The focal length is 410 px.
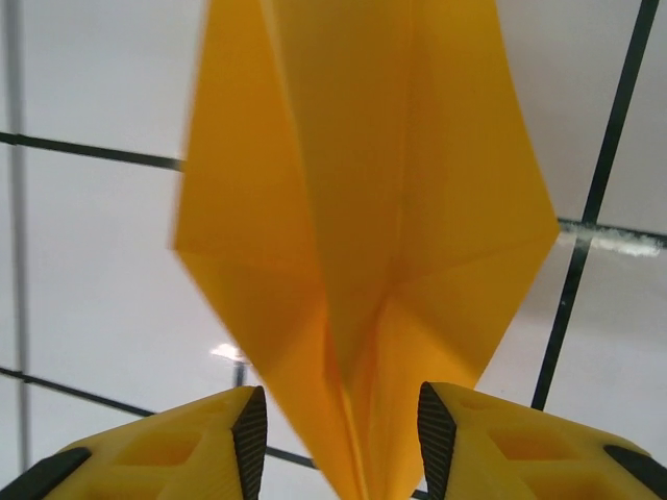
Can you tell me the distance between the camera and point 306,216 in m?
0.113

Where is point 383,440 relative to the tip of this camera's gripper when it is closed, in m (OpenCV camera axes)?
(0.013, 0.021, 0.029)

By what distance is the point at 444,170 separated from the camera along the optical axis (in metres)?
0.120

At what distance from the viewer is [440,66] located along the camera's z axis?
11.6 cm

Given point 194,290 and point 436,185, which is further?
point 194,290

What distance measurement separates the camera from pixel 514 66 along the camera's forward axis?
112mm

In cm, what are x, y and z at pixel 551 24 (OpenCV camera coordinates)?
(5.8, -6.1, 10.9)

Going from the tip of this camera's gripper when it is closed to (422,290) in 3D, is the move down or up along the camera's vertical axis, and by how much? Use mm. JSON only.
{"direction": "up", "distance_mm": 24}

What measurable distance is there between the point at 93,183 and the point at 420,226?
0.119 m

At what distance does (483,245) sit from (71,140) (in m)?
0.148

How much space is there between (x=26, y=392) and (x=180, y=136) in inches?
5.30

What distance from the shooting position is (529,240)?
0.118 metres

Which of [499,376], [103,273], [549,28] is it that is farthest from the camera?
[103,273]

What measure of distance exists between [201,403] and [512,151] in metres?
0.102

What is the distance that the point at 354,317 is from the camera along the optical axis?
4.69 inches

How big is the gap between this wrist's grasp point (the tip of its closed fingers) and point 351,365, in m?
0.025

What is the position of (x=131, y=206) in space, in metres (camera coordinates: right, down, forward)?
(-0.073, -0.017, 0.148)

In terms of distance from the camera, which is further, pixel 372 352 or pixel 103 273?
pixel 103 273

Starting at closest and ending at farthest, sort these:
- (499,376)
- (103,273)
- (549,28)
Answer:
(549,28) → (499,376) → (103,273)

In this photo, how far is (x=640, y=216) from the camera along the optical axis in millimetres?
112

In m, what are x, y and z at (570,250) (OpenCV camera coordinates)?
(0.069, -0.001, 0.118)

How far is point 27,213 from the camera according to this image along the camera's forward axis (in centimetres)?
16.0

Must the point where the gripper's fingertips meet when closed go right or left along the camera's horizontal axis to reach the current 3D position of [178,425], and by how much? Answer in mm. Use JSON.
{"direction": "left", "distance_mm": 29}

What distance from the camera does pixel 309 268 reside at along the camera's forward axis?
11.4cm

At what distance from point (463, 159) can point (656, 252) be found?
2.32 inches

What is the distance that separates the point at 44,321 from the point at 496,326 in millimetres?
174
